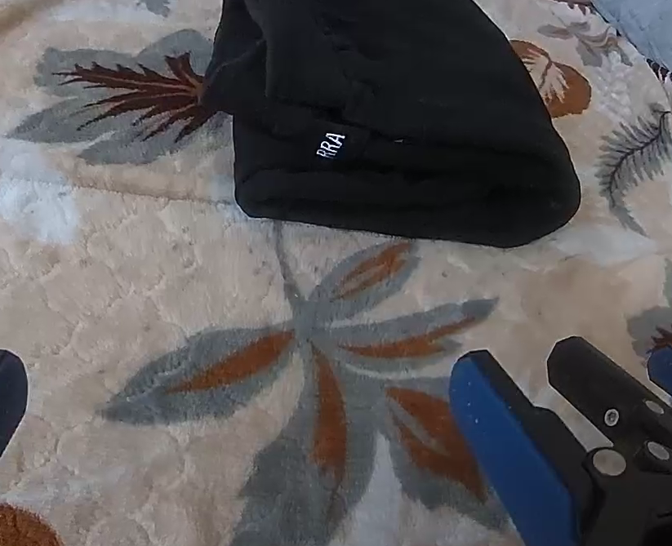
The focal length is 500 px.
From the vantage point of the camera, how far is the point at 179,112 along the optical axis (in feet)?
0.834

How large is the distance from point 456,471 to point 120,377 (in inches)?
5.29

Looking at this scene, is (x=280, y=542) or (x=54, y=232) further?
(x=54, y=232)

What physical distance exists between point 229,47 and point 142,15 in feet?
0.447

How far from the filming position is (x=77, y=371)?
163mm

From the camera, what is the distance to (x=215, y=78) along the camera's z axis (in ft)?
0.667

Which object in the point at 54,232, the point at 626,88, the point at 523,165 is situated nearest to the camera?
the point at 54,232

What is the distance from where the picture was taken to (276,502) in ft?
0.531

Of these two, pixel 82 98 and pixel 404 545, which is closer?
pixel 404 545

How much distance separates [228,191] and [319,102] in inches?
2.41

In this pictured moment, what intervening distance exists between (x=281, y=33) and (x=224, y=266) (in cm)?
11.2

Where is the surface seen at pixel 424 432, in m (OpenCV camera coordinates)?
(0.037, 0.064, 0.193)

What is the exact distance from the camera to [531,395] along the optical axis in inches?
8.57

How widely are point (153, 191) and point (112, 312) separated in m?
0.066

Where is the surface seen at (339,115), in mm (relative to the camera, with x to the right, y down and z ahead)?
(3, -69, 213)

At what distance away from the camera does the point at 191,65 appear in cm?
28.0

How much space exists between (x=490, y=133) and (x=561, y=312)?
104 mm

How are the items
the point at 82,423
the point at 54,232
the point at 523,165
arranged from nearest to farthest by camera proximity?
the point at 82,423, the point at 54,232, the point at 523,165

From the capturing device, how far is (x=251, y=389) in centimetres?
18.2

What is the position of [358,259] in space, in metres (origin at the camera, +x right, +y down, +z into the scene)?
(0.011, -0.006, 0.233)

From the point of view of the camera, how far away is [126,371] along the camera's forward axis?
0.557 ft

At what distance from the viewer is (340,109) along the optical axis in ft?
0.699

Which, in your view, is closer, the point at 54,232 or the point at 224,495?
the point at 224,495
